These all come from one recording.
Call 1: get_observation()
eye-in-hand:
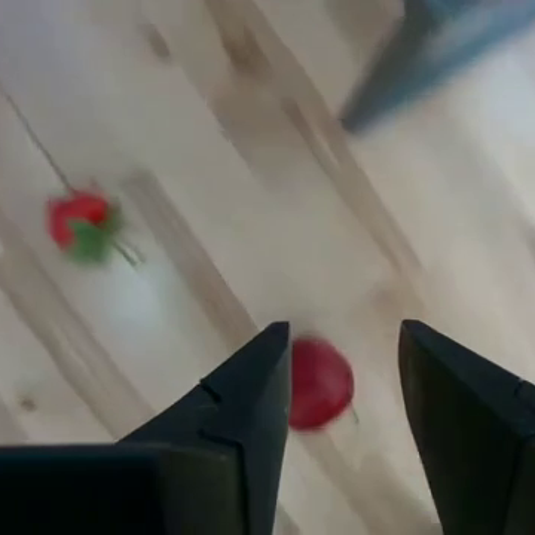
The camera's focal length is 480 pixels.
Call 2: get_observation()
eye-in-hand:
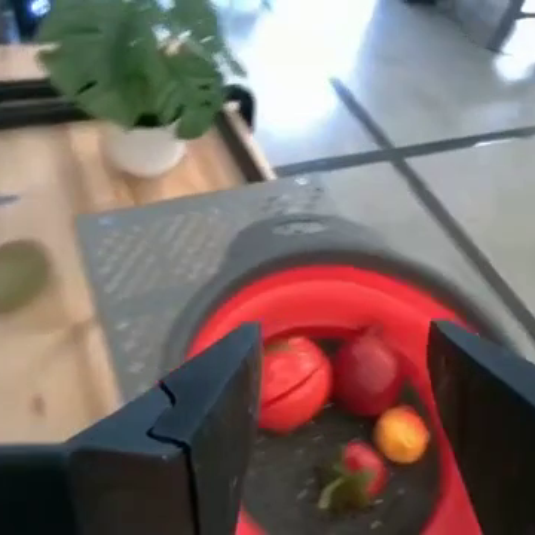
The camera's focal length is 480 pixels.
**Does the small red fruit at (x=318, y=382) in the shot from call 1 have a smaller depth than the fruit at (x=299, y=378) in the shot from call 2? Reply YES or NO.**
YES

